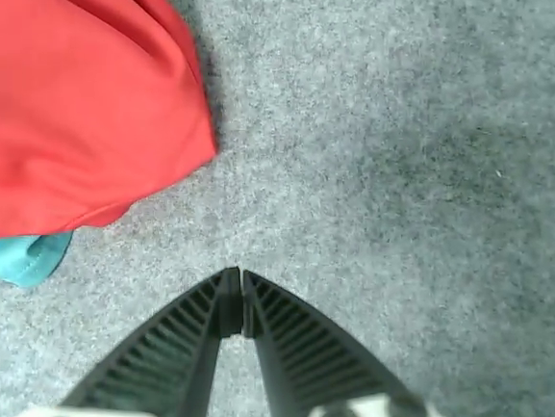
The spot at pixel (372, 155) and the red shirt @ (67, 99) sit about 5.7 in from each other.
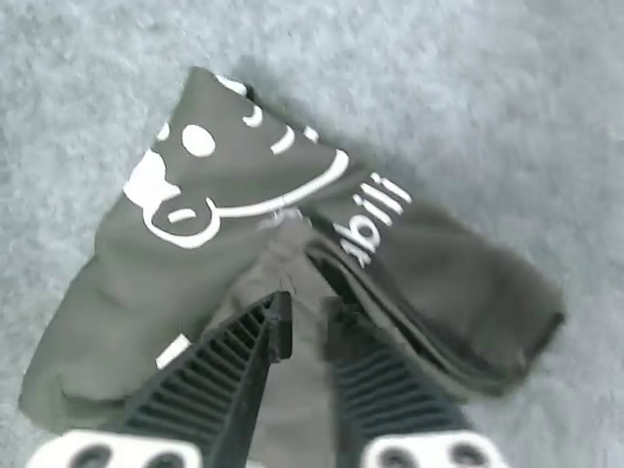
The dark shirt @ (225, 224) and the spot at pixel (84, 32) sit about 4.0 in from each other.
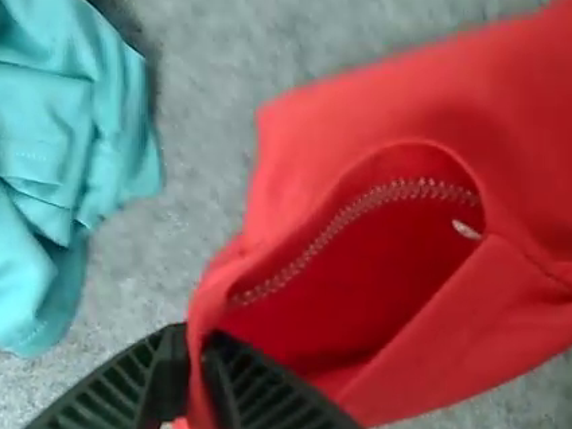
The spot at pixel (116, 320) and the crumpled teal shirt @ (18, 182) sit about 2.9 in from each other.
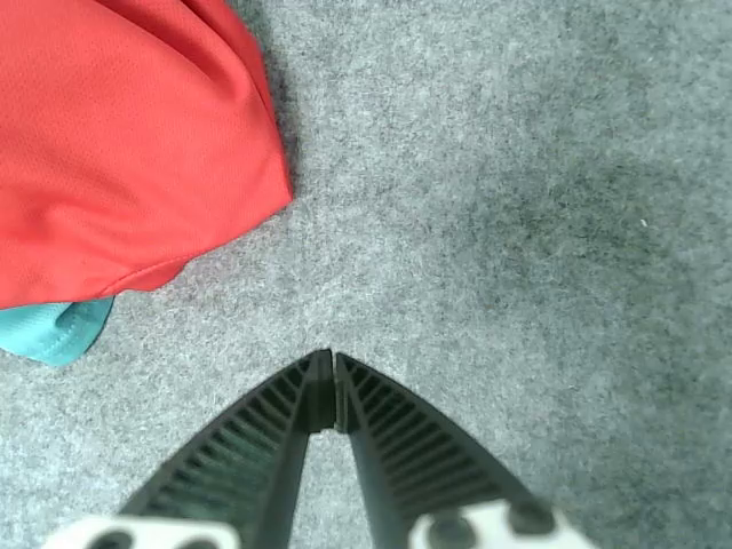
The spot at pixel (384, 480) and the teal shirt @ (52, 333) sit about 7.1 in from each other.
